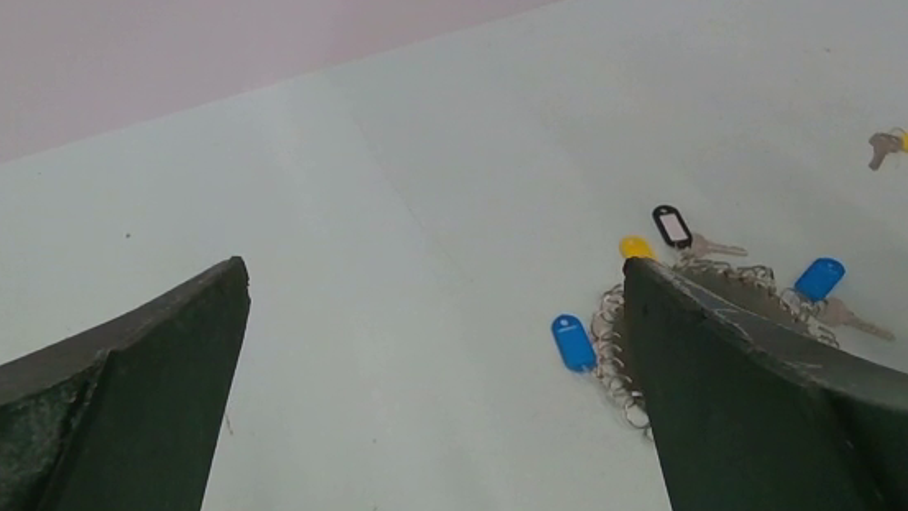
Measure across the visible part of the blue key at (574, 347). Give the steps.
Real size ≈ 4.4 cm
Edges: (561, 316), (585, 371)
Size in pixels = √((585 − 561)² + (371 − 316)²) = 60 px
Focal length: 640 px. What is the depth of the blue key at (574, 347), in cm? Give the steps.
Depth = focal length × real size ÷ size in pixels = 640 × 4.4 ÷ 60 = 46.9 cm
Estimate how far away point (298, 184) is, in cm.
61.1
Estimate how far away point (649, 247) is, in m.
0.526
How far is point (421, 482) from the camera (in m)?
0.406
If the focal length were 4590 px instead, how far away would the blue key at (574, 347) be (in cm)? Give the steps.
Depth = focal length × real size ÷ size in pixels = 4590 × 4.4 ÷ 60 = 336.6 cm
